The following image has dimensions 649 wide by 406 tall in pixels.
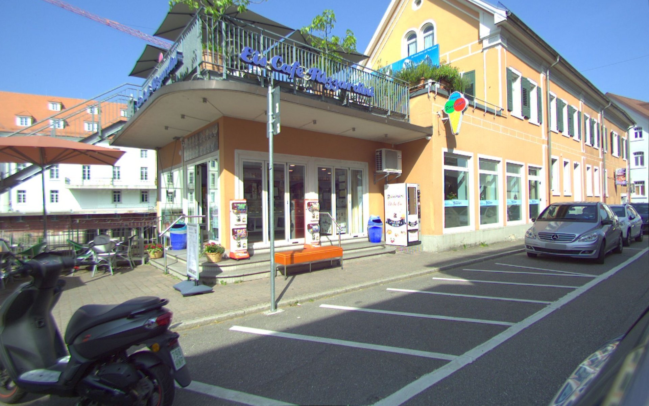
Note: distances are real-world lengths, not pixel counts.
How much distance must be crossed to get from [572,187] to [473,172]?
11.5 meters

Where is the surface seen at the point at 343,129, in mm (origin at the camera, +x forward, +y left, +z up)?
(9229, -647, 1845)

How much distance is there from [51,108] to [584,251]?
6600 centimetres

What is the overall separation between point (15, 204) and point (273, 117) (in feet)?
190

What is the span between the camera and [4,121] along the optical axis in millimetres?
46925

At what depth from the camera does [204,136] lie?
822 centimetres

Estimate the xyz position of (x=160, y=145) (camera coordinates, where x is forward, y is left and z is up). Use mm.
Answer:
(11244, 5371, 1718)

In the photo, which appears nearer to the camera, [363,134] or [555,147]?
[363,134]

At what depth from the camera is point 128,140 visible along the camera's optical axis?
10.6 metres

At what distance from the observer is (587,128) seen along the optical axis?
21.2 meters

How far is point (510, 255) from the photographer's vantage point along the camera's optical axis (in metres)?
10.0

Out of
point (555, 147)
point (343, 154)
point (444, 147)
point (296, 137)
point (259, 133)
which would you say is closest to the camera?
point (259, 133)

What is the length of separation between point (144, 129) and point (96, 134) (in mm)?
1958

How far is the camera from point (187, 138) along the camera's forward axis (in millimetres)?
9203

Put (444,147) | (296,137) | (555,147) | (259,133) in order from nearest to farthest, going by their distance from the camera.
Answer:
(259,133)
(296,137)
(444,147)
(555,147)

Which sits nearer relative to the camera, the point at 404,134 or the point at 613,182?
the point at 404,134

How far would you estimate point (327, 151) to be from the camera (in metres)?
9.28

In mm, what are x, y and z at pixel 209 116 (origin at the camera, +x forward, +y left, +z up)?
(7708, 2536, 1819)

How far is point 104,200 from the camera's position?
50.5 metres

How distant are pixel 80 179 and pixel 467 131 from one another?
55119 millimetres

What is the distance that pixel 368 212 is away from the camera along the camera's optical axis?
10.3 metres

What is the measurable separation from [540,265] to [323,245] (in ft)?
17.8

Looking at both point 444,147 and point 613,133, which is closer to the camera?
point 444,147
